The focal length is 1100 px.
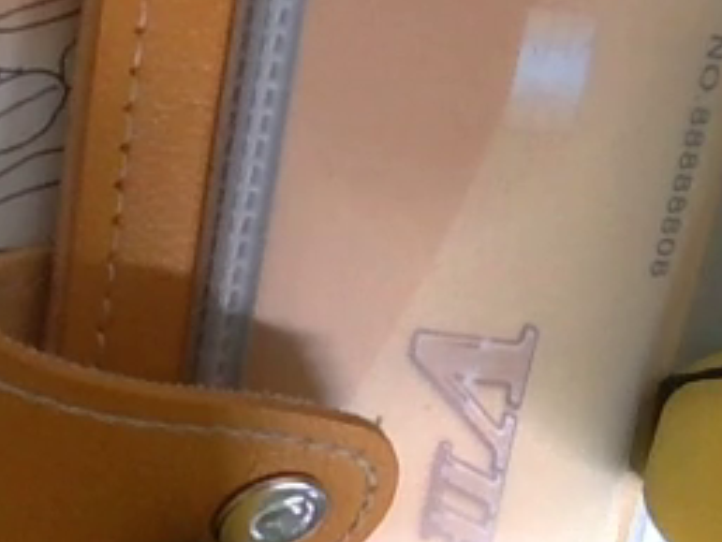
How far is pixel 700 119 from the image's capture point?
11.6 cm

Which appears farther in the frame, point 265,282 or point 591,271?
point 591,271

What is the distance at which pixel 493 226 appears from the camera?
10.3 cm

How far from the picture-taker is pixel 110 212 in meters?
0.08

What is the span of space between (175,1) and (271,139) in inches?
0.53

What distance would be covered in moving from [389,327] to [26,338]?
3.3 centimetres

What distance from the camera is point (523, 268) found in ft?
0.35

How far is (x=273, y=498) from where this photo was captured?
89mm

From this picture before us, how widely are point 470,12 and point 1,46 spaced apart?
39 millimetres

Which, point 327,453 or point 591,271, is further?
point 591,271

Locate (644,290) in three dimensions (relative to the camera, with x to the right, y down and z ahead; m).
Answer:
(0.029, 0.002, 0.119)

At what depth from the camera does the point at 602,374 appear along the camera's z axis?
0.12 metres

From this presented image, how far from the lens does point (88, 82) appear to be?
0.08 metres

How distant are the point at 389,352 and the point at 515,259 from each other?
0.01 meters

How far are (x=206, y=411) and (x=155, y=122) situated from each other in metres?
0.02

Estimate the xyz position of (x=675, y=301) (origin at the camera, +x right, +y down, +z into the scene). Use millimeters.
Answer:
(33, 3, 123)

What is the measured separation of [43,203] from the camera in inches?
3.35

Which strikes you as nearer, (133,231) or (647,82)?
(133,231)

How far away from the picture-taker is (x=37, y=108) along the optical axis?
0.08 meters

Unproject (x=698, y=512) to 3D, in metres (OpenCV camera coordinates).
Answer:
(0.034, 0.024, 0.119)
